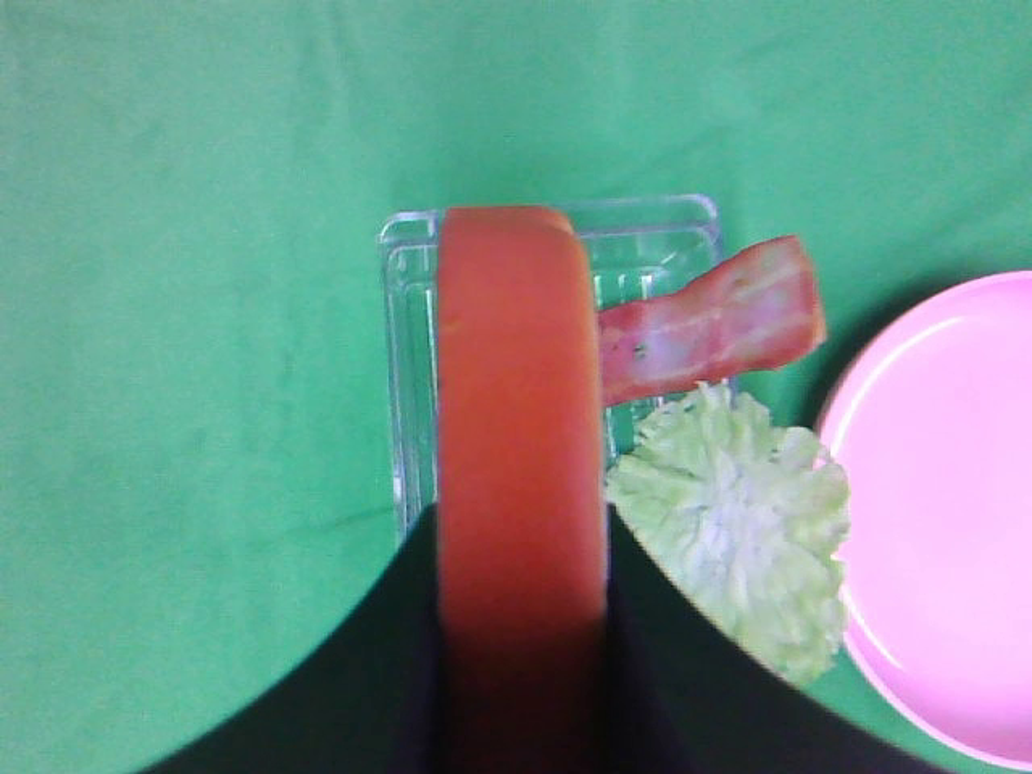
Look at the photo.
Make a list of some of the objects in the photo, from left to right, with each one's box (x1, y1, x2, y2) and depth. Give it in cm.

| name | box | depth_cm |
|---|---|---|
| clear plastic container | [379, 195, 722, 537] | 35.2 |
| bacon strip | [598, 235, 826, 406] | 28.5 |
| green lettuce | [606, 382, 848, 685] | 30.0 |
| pink plate | [819, 271, 1032, 771] | 35.5 |

